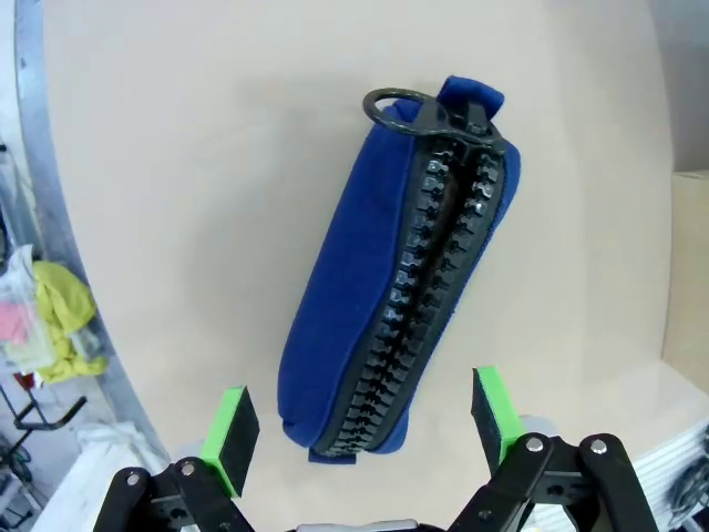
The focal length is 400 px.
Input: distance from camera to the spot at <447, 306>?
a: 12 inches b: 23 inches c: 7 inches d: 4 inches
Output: c
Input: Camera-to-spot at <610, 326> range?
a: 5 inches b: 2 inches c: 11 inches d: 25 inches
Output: c
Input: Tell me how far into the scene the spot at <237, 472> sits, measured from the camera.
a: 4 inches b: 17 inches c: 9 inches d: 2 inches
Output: a
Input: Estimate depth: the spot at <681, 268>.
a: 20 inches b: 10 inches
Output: b
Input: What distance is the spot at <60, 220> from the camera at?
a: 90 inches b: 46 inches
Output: b
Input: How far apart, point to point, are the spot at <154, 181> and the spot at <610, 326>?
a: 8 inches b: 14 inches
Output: b
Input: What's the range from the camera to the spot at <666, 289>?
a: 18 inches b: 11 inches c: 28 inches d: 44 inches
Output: b
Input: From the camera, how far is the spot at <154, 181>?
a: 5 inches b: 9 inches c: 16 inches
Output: b
